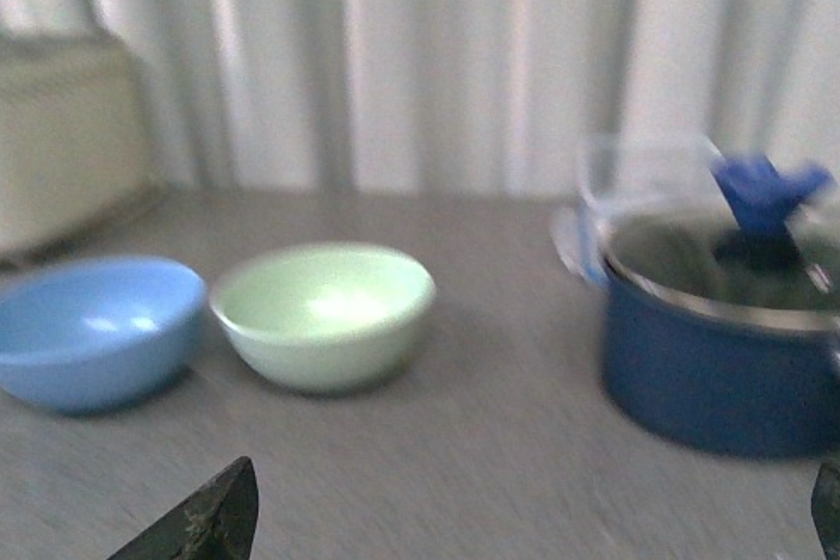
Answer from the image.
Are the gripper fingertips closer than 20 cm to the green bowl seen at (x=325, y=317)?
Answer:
No.
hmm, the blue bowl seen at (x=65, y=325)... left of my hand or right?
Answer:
Left.
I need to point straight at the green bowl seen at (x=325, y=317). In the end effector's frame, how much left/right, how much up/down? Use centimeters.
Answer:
11 cm left, 17 cm down.
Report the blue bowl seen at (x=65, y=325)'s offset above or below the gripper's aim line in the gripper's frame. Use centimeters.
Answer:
16 cm down.
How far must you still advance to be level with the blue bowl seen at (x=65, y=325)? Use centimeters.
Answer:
Approximately 31 cm.
